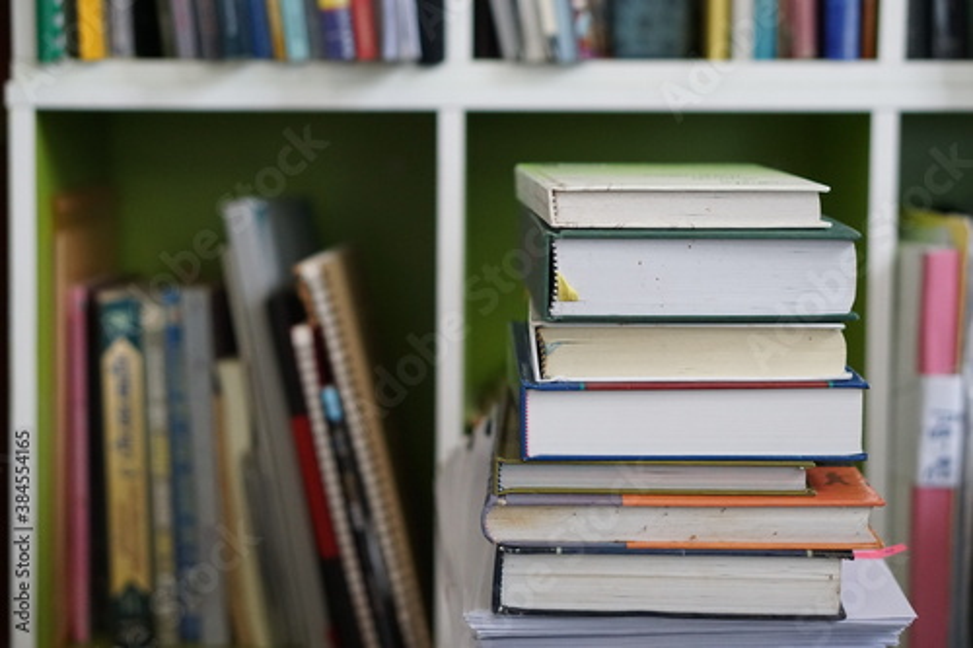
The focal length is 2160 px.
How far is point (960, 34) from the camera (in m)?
1.42
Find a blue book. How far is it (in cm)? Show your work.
Pixel: (685, 417)
Endpoints: (522, 409), (861, 425)
Size in the image = √((861 - 522)² + (425 - 409)²) = 339 px
True size ≈ 15.6 cm
Distance from the camera = focal length × true size / size in the image = 2160 × 15.6 / 339 = 99.4 cm
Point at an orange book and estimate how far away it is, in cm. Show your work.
Pixel: (697, 516)
Endpoints: (483, 524), (880, 504)
Size in the image = √((880 - 483)² + (524 - 504)²) = 398 px
True size ≈ 18.3 cm
Distance from the camera = focal length × true size / size in the image = 2160 × 18.3 / 398 = 99.3 cm
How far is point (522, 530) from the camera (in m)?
1.00
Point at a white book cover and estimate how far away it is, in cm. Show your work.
Pixel: (668, 195)
Endpoints: (516, 191), (820, 199)
Size in the image = √((820 - 516)² + (199 - 191)²) = 304 px
True size ≈ 14.1 cm
Distance from the camera = focal length × true size / size in the image = 2160 × 14.1 / 304 = 100.2 cm
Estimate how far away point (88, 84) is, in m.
1.41
